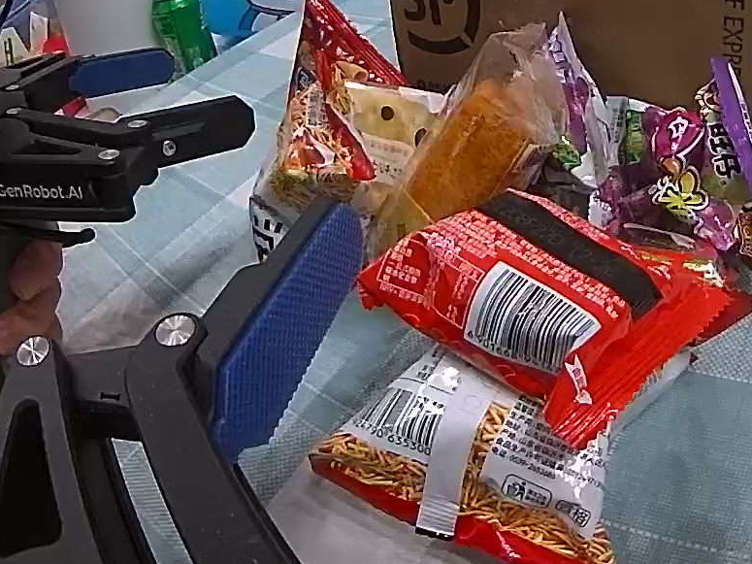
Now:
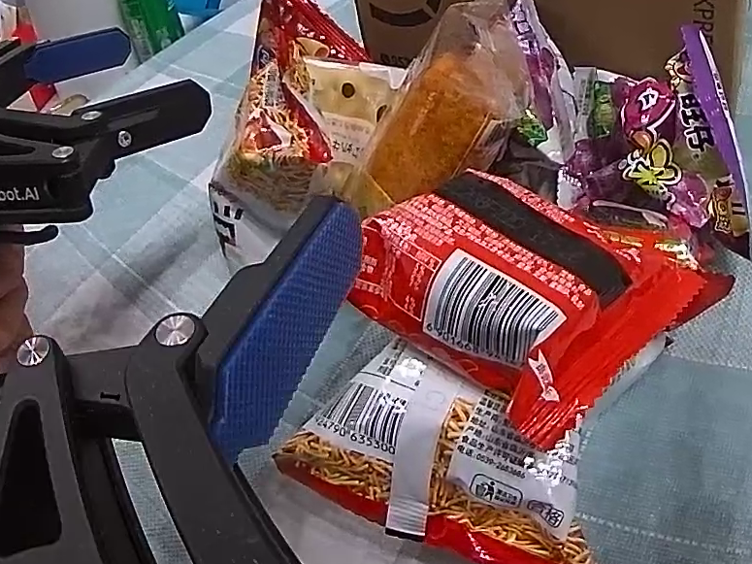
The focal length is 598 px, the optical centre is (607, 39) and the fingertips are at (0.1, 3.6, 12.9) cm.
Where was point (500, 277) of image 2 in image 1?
[539, 288]
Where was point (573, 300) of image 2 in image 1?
[608, 310]
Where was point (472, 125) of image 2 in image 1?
[511, 149]
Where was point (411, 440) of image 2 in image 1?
[447, 441]
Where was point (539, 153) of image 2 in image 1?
[572, 178]
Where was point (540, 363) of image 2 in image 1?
[576, 367]
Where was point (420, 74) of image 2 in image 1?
[462, 99]
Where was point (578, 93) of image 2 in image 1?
[611, 121]
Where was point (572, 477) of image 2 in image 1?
[599, 479]
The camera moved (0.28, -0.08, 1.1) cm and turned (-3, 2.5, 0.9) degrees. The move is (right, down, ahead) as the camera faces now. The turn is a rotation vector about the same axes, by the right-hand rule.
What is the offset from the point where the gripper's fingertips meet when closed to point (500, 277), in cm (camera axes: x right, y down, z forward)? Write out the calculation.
Same point in image 1: (539, 288)
Lens distortion: significant, but it mostly cancels in the depth
Corrected for the turn = (539, 288) rotated by (3, -2.5, -0.9) degrees = (518, 255)
Parallax in y = 255 − 277 = -22 px
Pixels from centre = 255 − 39 = 216 px
Depth = (focal length × move down − pixels from centre × move ahead) ÷ parallax = (598 × (-0.08) − 216 × 1.1) ÷ (-22) = (-47.84 − 237.6) ÷ (-22) = -285.44 ÷ (-22) = 13.0 cm
Right of the camera ≈ -2.5 cm
Down from the camera ≈ 5.6 cm
Offset = (right, down, depth) − fingertips = (-2.5, 5.6, 13.0) − (0.1, 3.6, 12.9) = (-2.6, 2.0, 0.1) cm
Would closing now pinch that exact spot? no
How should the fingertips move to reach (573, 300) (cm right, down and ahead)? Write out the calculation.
Same point in image 1: (608, 310)
Lens distortion: too large to triangulate
Depth ≈ 12.1 cm
Right of the camera ≈ -0.7 cm
Down from the camera ≈ 5.7 cm
Offset = (right, down, depth) − fingertips = (-0.7, 5.7, 12.1) − (0.1, 3.6, 12.9) = (-0.8, 2.1, -0.8) cm
Would closing now pinch that exact spot? maybe
